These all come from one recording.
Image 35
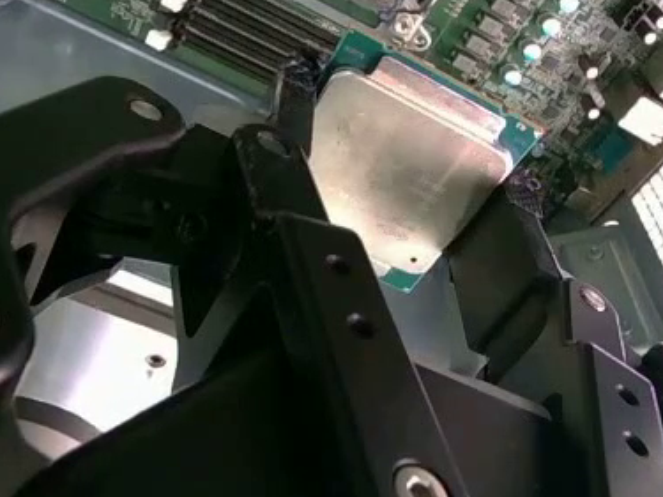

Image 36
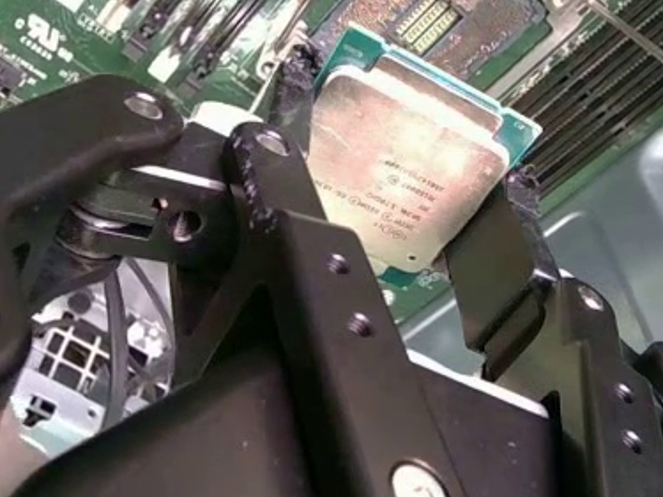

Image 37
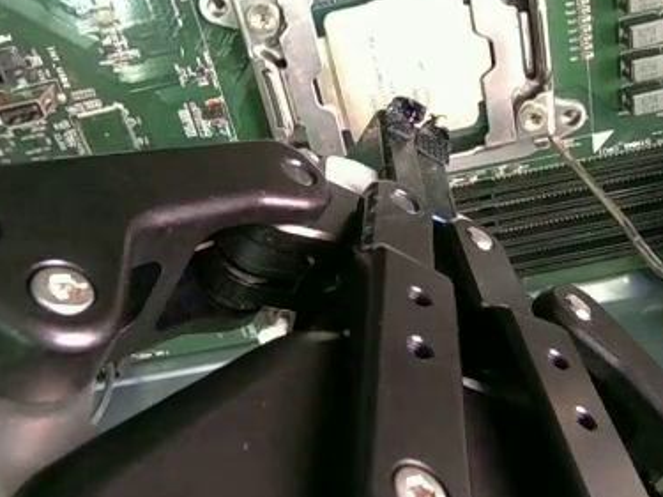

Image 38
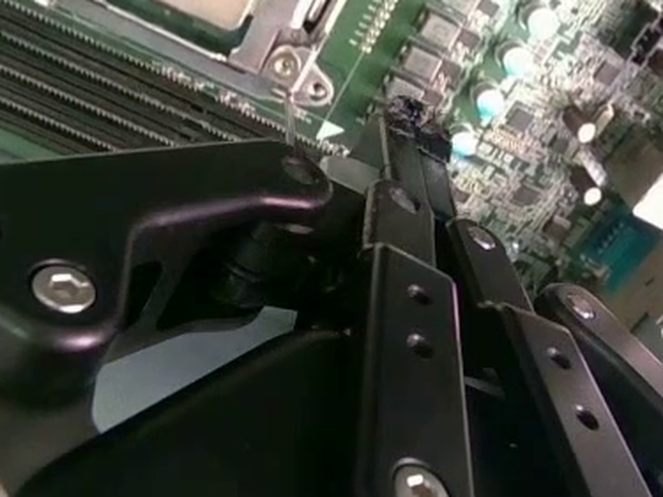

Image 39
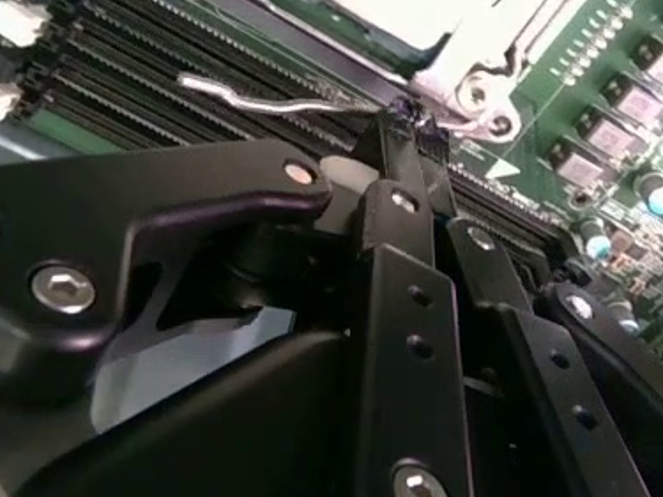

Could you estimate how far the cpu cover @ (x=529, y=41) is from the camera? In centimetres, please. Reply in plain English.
Roughly 15.2cm.
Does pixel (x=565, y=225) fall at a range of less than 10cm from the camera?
No.
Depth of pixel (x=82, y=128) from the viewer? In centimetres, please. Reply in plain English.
Estimated at 17.2cm.
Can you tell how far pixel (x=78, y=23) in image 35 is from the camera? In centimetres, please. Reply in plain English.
Maybe 31.1cm.
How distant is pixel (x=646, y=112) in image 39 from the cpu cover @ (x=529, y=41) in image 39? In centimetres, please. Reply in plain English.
Estimated: 3.4cm.
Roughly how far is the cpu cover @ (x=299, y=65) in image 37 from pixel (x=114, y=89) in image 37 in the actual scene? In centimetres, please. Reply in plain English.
Approximately 5.7cm.
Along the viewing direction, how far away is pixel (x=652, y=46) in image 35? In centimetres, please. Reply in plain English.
30.9cm.
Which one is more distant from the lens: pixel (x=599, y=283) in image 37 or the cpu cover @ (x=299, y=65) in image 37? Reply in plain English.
Pixel (x=599, y=283) in image 37, it's more distant.
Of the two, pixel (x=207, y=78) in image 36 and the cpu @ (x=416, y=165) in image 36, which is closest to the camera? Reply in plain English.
The cpu @ (x=416, y=165) in image 36 is nearer.
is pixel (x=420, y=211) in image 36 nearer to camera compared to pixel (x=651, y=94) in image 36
Yes.
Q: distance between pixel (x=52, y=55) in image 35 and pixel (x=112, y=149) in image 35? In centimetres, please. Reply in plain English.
approx 22.2cm
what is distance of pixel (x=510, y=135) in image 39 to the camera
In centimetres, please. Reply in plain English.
It's about 17.0cm away.
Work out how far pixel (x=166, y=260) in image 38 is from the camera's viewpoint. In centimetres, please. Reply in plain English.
Around 9.2cm.
